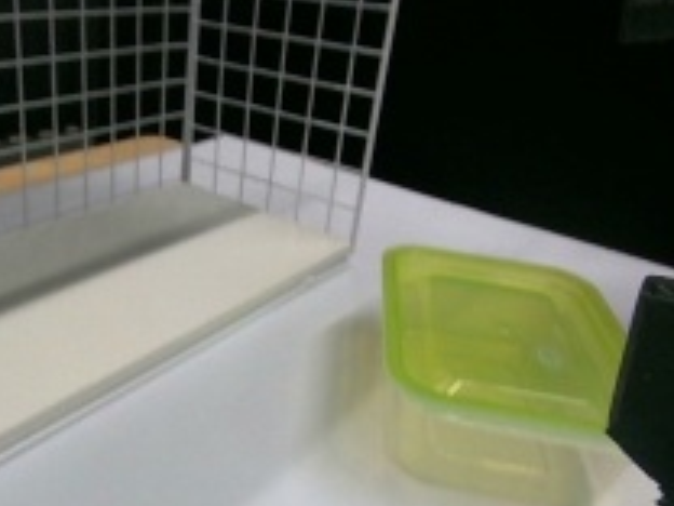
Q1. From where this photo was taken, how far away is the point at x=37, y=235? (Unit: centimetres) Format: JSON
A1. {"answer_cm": 42.3}

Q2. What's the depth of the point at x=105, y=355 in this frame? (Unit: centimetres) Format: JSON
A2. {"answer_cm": 32.0}

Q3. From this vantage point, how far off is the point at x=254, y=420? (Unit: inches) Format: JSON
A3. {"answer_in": 12.7}

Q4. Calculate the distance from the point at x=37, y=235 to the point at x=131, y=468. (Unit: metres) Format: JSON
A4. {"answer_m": 0.208}

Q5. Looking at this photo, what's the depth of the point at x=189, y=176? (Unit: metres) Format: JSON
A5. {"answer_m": 0.556}

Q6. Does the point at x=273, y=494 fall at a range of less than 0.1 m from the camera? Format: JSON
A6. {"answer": false}

